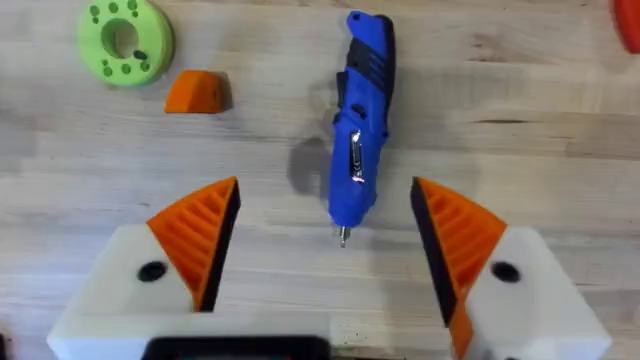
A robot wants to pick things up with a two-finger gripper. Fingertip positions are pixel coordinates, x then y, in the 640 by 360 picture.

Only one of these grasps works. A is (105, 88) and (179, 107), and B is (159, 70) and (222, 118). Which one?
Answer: B

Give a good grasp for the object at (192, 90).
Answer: [[185, 47], [196, 139]]

